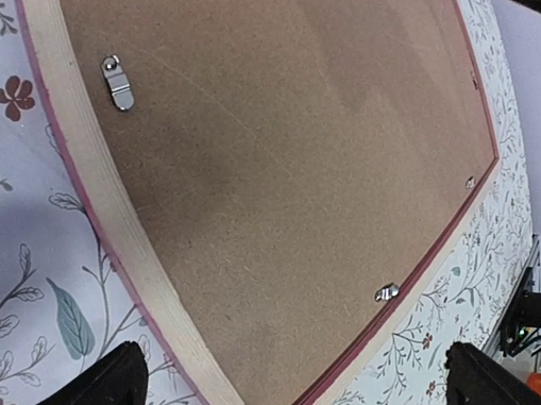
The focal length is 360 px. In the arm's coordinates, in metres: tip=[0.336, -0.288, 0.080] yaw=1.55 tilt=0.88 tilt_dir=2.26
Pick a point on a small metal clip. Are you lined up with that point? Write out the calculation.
Small metal clip: pixel (117, 79)
Going straight down, the gripper lands at: (192, 318)
Error right in the image ~ -0.034 m
Error up in the image ~ 0.095 m
Image right, in the arm's axes = (cos(yaw), sin(yaw)) = (cos(1.55), sin(1.55)) = (0.021, 1.000)
Image up, in the arm's axes = (-sin(yaw), cos(yaw)) = (-1.000, 0.021)
Move = error right * image right + error up * image up = -0.034 * (0.021, 1.000) + 0.095 * (-1.000, 0.021) = (-0.096, -0.032) m
Target = tip + move = (0.336, -0.288) + (-0.096, -0.032) = (0.240, -0.320) m
Length of the move = sqrt((-0.096)**2 + (-0.032)**2) = 0.101 m
Lined up (within 0.02 m)? 0.101 >= 0.02, so no
